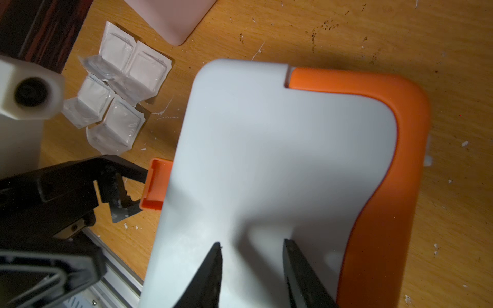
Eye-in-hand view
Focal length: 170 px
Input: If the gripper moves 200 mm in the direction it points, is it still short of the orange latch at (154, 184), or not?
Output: no
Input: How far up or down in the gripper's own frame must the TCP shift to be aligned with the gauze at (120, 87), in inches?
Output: 1.7 in up
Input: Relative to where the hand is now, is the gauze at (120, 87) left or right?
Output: left
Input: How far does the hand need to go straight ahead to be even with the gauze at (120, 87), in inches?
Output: approximately 11.2 in
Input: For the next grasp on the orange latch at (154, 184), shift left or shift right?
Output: left
